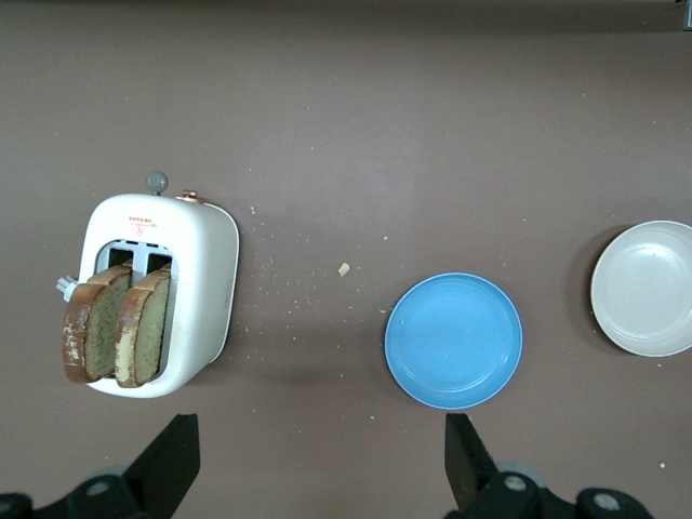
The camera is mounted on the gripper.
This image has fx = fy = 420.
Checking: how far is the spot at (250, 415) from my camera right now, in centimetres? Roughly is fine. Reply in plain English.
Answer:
The camera is separated from the spot at (250, 415) by 62 centimetres.
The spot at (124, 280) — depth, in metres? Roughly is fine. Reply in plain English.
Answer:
The range from the camera to the spot at (124, 280) is 0.44 metres.
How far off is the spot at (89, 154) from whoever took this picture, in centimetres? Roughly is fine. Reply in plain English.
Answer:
The range from the camera to the spot at (89, 154) is 59 centimetres.
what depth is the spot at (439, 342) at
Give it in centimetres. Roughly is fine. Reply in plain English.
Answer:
From where the picture was taken, the spot at (439, 342) is about 61 centimetres away.
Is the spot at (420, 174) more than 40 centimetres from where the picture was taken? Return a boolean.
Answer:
True
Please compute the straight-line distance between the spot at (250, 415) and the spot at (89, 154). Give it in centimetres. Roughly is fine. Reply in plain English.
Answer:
Measured point to point, the spot at (250, 415) and the spot at (89, 154) are 44 centimetres apart.
